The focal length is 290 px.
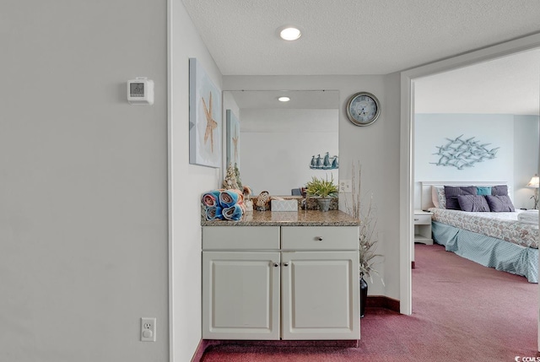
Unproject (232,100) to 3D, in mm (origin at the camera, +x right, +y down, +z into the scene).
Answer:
(-343, -731, 2672)

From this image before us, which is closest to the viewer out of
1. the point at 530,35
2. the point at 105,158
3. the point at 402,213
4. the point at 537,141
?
the point at 105,158

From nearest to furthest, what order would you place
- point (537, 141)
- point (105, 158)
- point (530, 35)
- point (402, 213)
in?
point (105, 158) < point (530, 35) < point (402, 213) < point (537, 141)

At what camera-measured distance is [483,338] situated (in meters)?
2.16

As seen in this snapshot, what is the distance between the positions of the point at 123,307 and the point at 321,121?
82.2 inches

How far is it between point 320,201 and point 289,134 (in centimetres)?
68

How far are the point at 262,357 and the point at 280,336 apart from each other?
17cm

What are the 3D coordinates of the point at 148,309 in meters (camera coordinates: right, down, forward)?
(-0.60, 0.63, 1.44)

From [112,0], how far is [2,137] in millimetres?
878

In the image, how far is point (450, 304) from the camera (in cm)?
275

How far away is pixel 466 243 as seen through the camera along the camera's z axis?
4367mm

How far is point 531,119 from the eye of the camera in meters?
5.43

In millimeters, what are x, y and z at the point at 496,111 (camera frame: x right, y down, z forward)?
(4008, -1224, 5180)

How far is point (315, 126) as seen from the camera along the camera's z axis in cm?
272

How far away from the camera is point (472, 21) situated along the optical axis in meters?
1.77

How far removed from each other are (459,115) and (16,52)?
20.3 ft

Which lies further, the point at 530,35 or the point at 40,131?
the point at 530,35

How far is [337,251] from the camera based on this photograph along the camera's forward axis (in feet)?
6.50

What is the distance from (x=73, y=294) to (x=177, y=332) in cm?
54

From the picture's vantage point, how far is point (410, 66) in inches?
96.4

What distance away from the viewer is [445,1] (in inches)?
61.9

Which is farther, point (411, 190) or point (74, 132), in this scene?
point (411, 190)

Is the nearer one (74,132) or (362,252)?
(74,132)
